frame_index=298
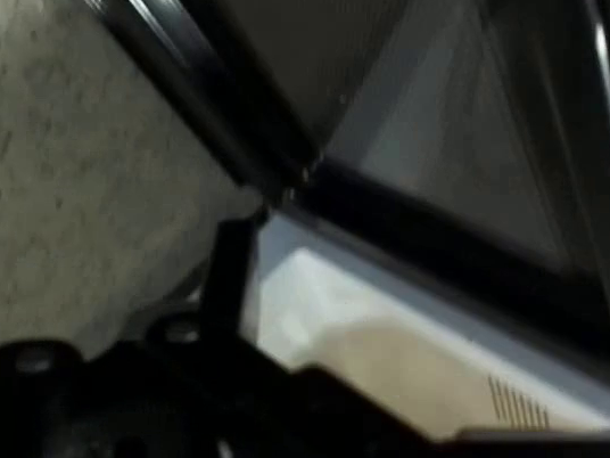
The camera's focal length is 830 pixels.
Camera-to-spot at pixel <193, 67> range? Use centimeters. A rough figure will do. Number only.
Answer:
36
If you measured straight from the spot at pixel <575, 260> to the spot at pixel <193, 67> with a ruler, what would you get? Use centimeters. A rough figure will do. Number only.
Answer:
18
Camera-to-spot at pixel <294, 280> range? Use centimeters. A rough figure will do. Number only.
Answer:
46
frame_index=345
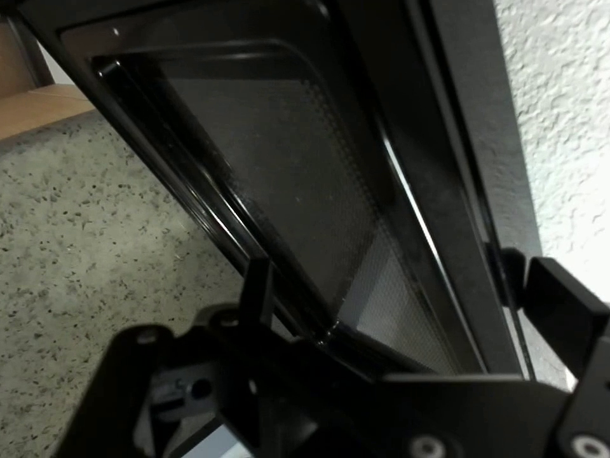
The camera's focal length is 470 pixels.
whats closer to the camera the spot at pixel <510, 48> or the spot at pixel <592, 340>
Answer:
spot at pixel <592, 340>
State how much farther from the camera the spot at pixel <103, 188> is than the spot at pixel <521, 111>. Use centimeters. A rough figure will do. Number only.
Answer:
8
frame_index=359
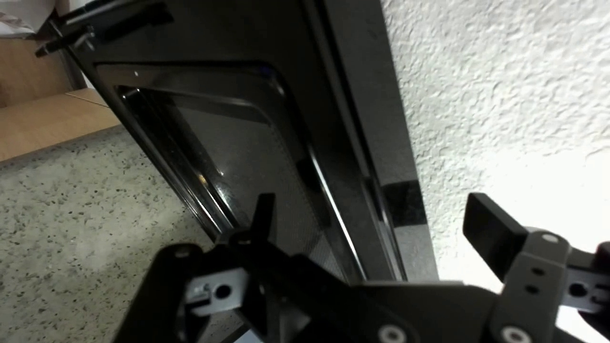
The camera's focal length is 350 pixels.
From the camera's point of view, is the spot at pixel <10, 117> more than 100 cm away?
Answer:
no
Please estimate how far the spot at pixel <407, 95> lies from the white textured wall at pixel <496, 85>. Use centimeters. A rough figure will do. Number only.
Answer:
6
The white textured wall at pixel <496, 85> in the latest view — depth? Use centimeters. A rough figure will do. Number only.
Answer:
20
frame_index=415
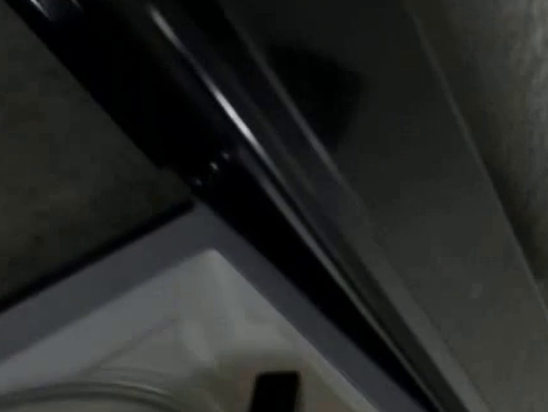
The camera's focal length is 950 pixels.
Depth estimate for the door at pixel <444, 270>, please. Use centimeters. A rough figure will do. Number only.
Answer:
18
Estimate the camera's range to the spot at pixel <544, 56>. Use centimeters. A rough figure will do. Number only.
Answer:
27
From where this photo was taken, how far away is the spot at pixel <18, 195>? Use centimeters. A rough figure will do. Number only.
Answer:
45
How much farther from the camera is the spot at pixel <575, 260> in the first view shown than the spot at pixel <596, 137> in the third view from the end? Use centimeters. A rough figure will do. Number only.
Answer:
7
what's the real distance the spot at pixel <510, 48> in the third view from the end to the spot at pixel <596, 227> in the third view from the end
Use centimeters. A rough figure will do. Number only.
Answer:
11
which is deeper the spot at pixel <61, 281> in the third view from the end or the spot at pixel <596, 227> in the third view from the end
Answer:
spot at pixel <61, 281> in the third view from the end
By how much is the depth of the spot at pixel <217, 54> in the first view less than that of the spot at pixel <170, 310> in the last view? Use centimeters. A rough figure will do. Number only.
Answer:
11
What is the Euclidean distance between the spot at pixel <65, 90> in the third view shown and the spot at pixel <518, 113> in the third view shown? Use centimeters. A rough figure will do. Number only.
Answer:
115
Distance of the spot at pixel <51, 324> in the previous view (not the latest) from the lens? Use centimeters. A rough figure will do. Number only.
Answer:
31
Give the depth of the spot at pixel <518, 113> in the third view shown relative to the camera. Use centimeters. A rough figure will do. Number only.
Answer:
20
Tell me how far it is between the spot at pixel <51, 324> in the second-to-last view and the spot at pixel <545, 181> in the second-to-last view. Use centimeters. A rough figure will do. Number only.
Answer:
40
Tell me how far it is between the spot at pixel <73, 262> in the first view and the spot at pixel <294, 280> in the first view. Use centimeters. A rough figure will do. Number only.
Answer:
12
